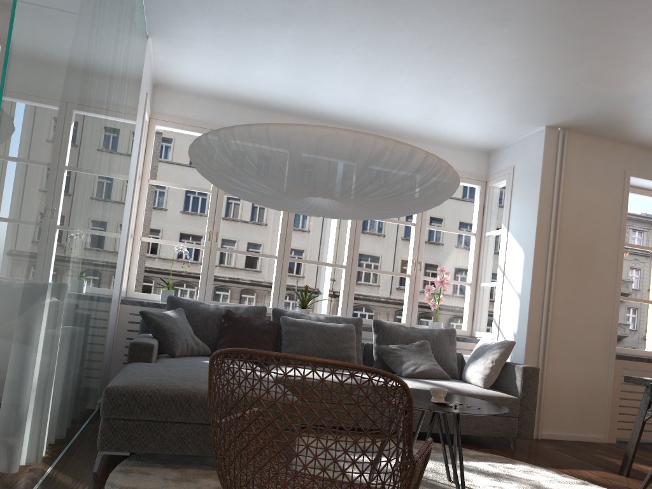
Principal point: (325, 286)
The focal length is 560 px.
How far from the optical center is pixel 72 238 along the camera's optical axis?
8.00 feet

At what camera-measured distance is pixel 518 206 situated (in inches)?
211

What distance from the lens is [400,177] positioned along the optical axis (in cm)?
259

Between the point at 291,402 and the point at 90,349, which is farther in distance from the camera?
the point at 90,349

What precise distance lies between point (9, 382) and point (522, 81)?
398cm

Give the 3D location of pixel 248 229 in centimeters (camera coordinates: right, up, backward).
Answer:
(-834, 613, -6024)

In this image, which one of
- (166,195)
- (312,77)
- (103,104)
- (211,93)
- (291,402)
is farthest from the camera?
(166,195)

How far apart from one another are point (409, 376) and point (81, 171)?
2953mm

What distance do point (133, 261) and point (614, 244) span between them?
14.5 ft

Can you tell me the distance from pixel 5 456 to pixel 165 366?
1596 millimetres

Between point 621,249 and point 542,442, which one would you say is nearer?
point 542,442

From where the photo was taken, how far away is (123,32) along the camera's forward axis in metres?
3.07

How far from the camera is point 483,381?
4452 mm

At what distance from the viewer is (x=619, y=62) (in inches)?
150

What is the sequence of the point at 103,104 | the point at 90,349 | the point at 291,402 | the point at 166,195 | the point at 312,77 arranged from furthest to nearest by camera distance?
the point at 166,195
the point at 312,77
the point at 90,349
the point at 103,104
the point at 291,402

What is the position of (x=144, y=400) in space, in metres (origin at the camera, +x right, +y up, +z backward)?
(-0.86, -0.54, -2.67)

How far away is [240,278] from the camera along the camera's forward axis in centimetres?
5987

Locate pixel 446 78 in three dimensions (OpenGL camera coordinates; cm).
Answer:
(94, 161, -436)

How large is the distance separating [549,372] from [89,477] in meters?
3.94

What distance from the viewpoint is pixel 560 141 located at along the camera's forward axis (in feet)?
16.7

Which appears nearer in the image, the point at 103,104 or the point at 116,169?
the point at 103,104

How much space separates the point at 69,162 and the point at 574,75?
3.53m

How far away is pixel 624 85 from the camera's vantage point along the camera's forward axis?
415 centimetres
